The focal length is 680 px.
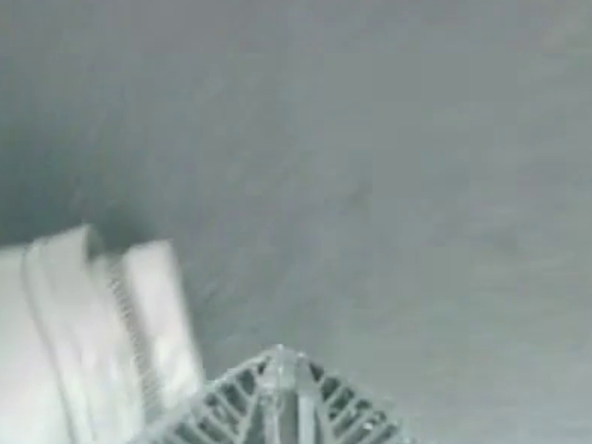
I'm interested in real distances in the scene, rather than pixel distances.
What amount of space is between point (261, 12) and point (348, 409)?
16.2cm

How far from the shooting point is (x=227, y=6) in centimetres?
23.7

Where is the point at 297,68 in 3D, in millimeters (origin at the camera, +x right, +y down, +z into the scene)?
(1, -51, 235)

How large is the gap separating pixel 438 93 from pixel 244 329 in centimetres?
10.4

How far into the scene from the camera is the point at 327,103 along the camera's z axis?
23.5 centimetres

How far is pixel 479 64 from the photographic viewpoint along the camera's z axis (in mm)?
235

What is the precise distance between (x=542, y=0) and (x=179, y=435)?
19.9cm

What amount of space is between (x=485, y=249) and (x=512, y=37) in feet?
0.241

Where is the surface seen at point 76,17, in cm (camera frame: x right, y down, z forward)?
(-7.2, -6.7, 23.7)

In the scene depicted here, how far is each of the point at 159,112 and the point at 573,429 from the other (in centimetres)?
17.5

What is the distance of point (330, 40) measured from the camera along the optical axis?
23.6 cm

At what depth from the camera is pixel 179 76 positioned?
0.235 meters

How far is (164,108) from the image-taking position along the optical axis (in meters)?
0.234

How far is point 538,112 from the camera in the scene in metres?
0.233

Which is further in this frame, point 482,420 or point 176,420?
point 482,420

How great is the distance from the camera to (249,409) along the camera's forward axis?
0.113 meters

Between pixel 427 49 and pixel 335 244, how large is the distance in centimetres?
7.4

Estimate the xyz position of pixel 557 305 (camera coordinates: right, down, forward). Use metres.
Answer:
(0.089, 0.028, 0.226)

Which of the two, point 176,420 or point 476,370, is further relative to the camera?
point 476,370

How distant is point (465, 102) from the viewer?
234 millimetres
